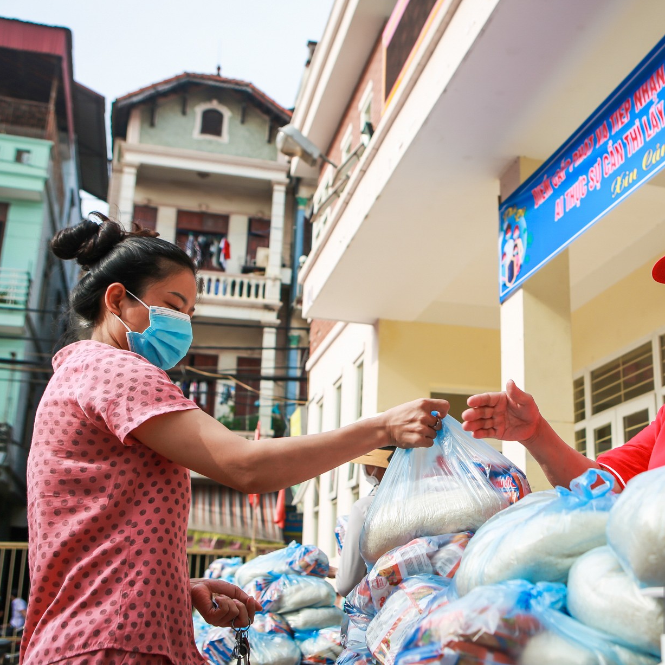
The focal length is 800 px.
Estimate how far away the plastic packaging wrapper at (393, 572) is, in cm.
193.8
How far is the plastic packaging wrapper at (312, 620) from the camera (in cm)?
533.2
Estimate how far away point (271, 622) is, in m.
5.19
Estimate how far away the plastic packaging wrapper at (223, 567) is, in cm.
673.4
